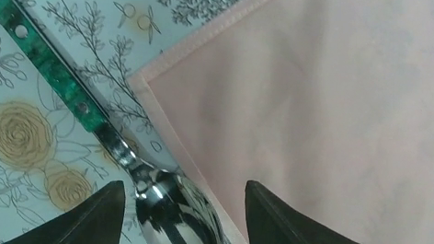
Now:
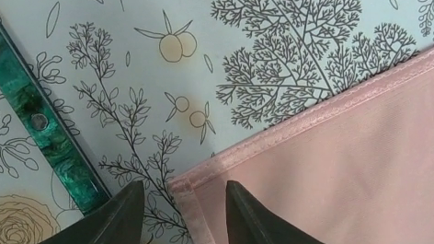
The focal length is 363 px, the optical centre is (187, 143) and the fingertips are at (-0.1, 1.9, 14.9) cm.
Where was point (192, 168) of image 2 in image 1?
[145, 65]
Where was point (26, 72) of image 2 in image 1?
out of view
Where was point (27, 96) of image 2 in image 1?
[9, 12]
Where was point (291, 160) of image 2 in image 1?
[229, 50]
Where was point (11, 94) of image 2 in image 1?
out of view
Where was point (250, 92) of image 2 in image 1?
out of view
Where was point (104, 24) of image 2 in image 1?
out of view
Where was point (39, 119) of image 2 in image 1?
[21, 29]
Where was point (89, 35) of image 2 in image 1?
out of view
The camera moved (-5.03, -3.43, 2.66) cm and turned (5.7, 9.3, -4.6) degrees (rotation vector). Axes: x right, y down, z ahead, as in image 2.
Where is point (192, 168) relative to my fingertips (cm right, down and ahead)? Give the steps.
Same point in image 1: (145, 65)
Lens distortion: small
Corrected for the turn = (145, 65) rotated by (-5.7, -9.3, 4.6) degrees = (90, 95)
Disparity in x = 90 - 192 = -102 px
Pixels from centre = 90 - 187 = -97 px
Depth = (focal length × move right - pixels from centre × move ahead) / disparity = (363 × (-5.03) - (-97) × 2.66) / (-102) = (-1825.89 - (-258.02)) / (-102) = -1567.87 / (-102) = 15.4 cm
Right of the camera = (x - centre x) × depth / focal length = (192 - 187) × 15.4 / 363 = 0.2 cm
Down from the camera = (y - centre y) × depth / focal length = (168 - 143) × 15.4 / 363 = 1.1 cm
From the fingertips = (right, down, depth) - fingertips = (0.2, 1.1, 15.4) - (-0.1, 1.9, 14.9) = (0.3, -0.8, 0.5) cm
Between the fingers? maybe
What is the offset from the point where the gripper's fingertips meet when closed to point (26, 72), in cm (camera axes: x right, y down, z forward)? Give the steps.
Same point in image 1: out of view, so can't triangulate
Estimated depth ≈ 13.7 cm
Right of the camera = (x - centre x) × depth / focal length = (26 - 187) × 13.7 / 363 = -6.1 cm
Down from the camera = (y - centre y) × depth / focal length = (72 - 143) × 13.7 / 363 = -2.7 cm
From the fingertips = (right, down, depth) - fingertips = (-6.1, -2.7, 13.7) - (-0.1, 1.9, 14.9) = (-6.0, -4.6, -1.2) cm
Between the fingers? no
